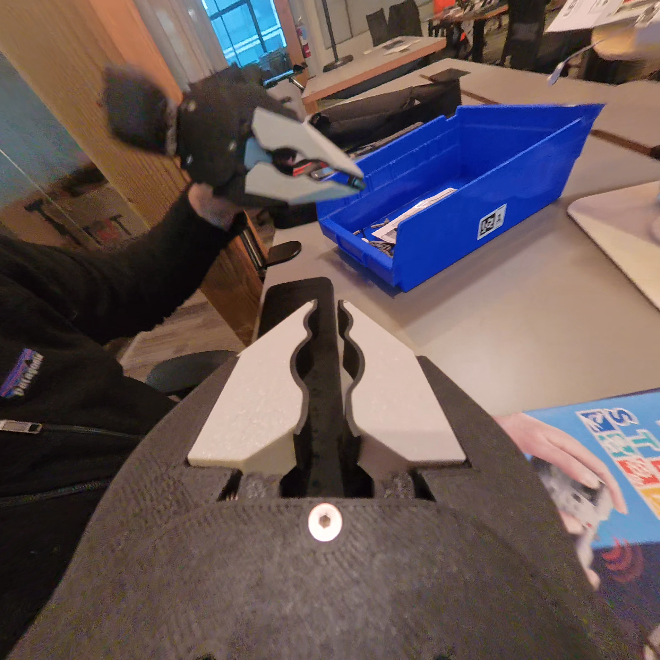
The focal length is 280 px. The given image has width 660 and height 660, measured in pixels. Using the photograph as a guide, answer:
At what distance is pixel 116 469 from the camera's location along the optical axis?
251 millimetres

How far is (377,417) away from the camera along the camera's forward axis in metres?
0.073

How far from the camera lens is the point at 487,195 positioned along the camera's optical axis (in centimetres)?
31.0

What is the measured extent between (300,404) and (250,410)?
1.3 cm

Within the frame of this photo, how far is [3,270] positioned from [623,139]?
32.59 inches

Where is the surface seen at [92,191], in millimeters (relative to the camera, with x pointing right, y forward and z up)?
(-2074, 2438, 1204)

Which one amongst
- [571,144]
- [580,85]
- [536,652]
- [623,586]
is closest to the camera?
[536,652]

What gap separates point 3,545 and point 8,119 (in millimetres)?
3235

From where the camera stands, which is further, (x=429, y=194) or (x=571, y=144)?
(x=429, y=194)

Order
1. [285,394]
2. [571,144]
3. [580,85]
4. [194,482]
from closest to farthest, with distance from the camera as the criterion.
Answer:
1. [194,482]
2. [285,394]
3. [571,144]
4. [580,85]

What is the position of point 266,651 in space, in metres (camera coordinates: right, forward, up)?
(-0.008, 0.037, -0.043)

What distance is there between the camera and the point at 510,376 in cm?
24.8

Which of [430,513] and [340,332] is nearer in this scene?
[430,513]

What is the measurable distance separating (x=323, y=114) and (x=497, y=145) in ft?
2.154

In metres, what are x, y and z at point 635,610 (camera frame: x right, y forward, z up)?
(0.106, 0.097, -0.098)

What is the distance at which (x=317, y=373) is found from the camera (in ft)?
0.956

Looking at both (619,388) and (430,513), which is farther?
(619,388)

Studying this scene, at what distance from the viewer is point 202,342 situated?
1.726 m

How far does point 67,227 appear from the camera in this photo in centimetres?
240.6

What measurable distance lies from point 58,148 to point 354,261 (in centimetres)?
317.4

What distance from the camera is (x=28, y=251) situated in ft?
1.004

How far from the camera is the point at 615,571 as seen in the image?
4.11 inches

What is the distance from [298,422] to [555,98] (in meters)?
0.931
